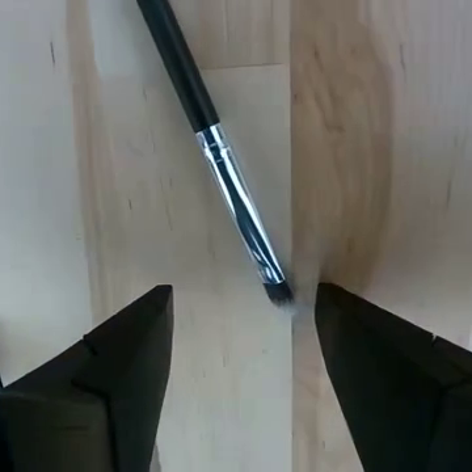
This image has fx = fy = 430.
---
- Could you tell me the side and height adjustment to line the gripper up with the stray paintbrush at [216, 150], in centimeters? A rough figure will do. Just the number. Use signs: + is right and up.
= (-1, 4)
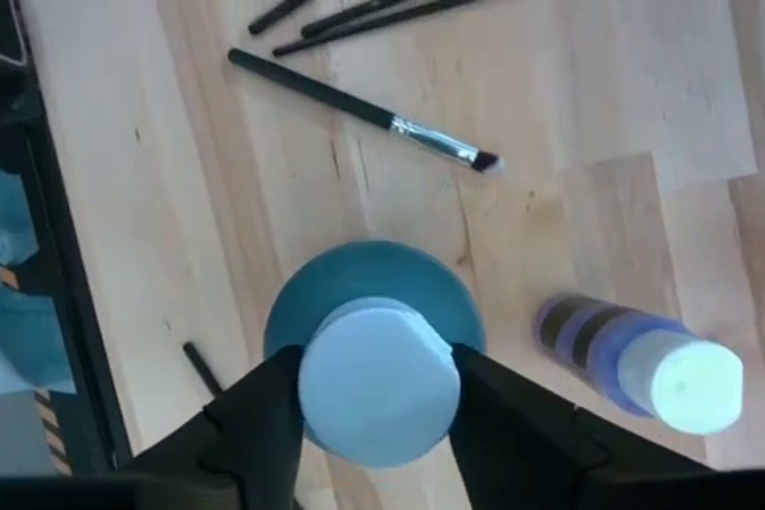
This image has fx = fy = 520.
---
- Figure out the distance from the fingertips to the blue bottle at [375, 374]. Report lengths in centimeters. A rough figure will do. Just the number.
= 2
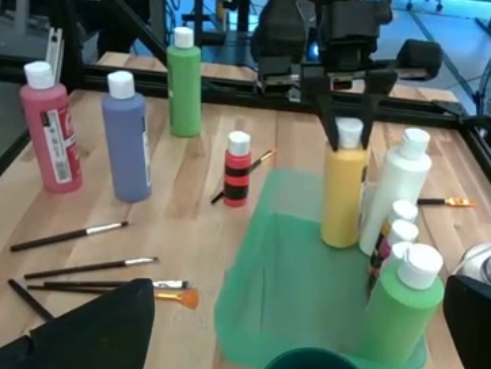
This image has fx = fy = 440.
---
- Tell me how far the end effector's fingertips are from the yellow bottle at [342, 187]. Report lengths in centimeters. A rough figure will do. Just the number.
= 39
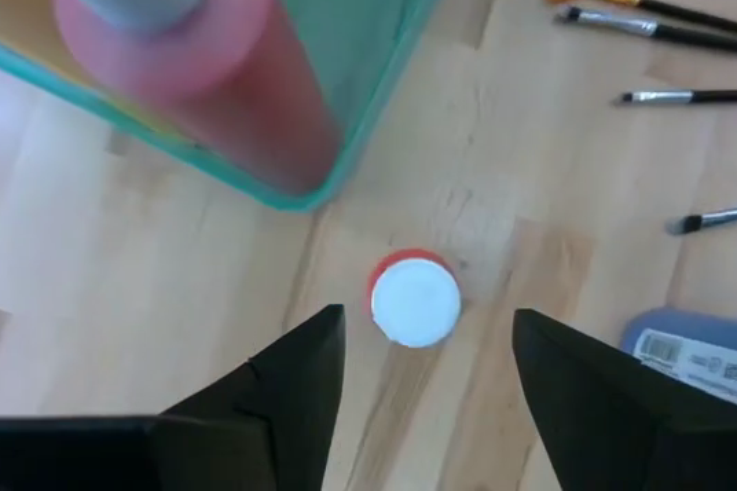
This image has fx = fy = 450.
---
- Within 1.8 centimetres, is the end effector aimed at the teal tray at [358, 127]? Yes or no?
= no
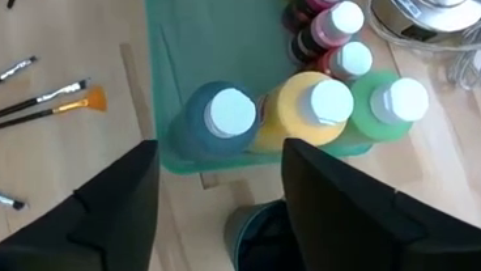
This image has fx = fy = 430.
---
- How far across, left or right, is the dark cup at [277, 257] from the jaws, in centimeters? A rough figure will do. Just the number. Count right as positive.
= 7
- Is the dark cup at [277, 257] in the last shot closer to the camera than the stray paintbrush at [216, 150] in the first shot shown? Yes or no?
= no
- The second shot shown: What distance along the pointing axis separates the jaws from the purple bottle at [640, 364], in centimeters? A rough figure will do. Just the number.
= 4
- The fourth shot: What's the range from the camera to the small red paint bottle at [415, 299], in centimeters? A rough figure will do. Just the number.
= 13
